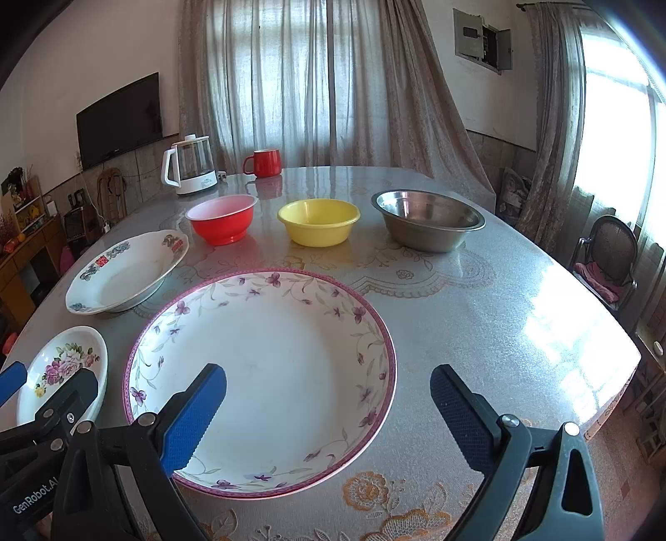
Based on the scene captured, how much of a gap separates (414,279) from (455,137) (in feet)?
6.377

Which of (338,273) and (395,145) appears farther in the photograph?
(395,145)

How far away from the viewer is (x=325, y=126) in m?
1.617

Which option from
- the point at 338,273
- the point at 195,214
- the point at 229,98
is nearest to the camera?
the point at 338,273

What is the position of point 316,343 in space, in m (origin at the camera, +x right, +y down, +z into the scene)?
(-0.009, 0.043, 0.204)

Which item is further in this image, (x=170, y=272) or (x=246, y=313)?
(x=170, y=272)

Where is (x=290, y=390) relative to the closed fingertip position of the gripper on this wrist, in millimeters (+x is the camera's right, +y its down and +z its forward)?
(-28, 33, 40)

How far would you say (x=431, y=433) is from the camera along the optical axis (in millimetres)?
143

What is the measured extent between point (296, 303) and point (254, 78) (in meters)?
1.913

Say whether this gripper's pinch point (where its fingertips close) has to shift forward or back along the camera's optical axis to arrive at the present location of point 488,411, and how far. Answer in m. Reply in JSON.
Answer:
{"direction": "back", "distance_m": 0.064}

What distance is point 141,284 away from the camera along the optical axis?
0.902 feet

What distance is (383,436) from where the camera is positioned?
5.68 inches

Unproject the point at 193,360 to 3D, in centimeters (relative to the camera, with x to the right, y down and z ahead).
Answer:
(-11.1, 5.7, 18.5)

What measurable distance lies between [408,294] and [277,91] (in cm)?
186.7

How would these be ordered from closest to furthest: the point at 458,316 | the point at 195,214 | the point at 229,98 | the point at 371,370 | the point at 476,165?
the point at 371,370 → the point at 458,316 → the point at 195,214 → the point at 229,98 → the point at 476,165

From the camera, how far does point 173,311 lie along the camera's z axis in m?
0.208

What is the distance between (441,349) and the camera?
7.96 inches

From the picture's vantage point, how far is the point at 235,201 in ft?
1.312

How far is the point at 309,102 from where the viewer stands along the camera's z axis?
1481 millimetres

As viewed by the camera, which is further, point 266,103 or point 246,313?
point 266,103

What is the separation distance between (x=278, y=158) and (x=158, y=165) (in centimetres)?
166.1

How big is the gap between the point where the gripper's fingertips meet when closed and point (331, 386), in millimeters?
52

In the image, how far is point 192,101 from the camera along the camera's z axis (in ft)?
4.317

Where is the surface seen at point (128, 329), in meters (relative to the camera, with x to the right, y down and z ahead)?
(-0.217, 0.042, 0.215)

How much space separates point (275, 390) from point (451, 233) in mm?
268

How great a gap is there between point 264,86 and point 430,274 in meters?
1.869

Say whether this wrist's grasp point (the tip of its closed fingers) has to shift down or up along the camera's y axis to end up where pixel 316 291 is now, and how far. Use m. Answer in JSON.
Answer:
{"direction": "up", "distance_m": 0.036}
